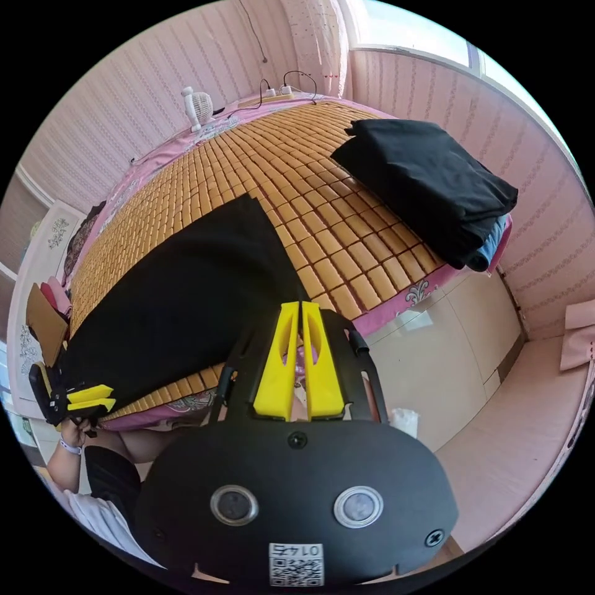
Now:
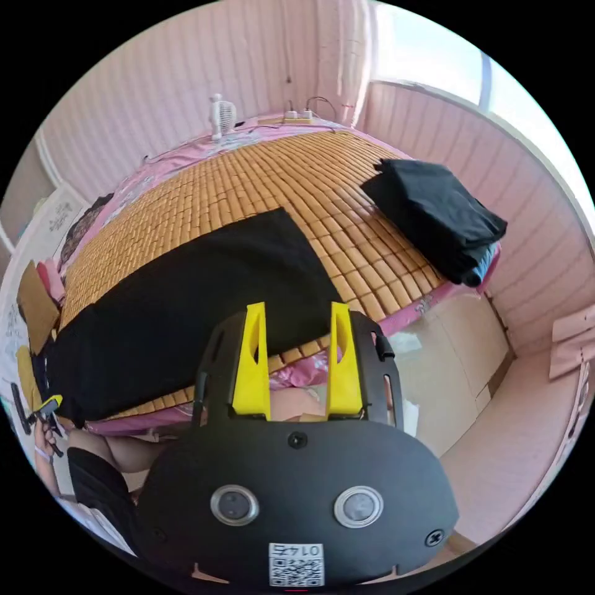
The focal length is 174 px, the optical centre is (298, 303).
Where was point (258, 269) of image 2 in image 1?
[220, 269]
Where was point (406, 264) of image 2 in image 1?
[391, 246]
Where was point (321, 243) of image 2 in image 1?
[289, 229]
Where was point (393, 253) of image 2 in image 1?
[375, 232]
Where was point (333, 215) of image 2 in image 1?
[304, 194]
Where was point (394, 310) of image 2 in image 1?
[373, 304]
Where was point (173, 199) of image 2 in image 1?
[154, 200]
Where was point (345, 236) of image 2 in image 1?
[316, 217]
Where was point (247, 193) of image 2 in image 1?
[218, 183]
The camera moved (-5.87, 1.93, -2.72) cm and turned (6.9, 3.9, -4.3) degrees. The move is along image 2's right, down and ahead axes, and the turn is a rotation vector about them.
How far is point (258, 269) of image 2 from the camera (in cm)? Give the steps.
Same point in image 1: (220, 269)
Lens distortion: too large to triangulate
Estimated depth ≈ 24.0 cm
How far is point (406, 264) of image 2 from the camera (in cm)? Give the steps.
Same point in image 1: (391, 246)
Lens distortion: too large to triangulate
Estimated depth ≈ 23.2 cm
